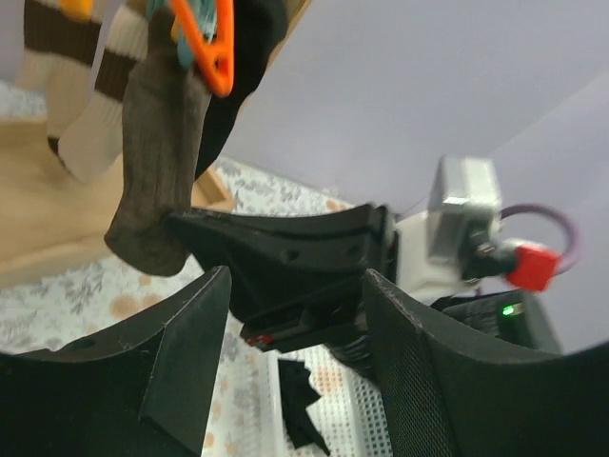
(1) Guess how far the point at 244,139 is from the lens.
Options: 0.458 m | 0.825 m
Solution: 0.825 m
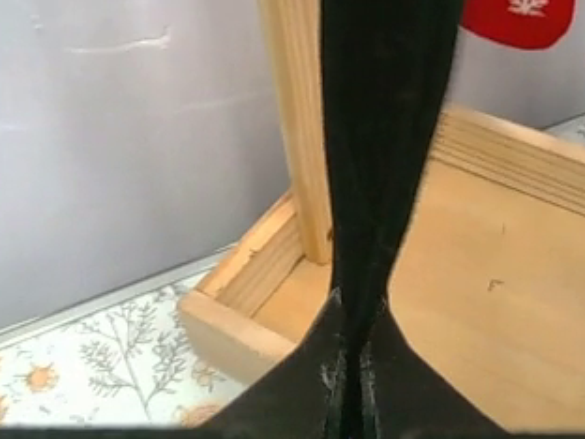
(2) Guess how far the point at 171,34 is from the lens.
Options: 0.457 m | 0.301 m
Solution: 0.457 m
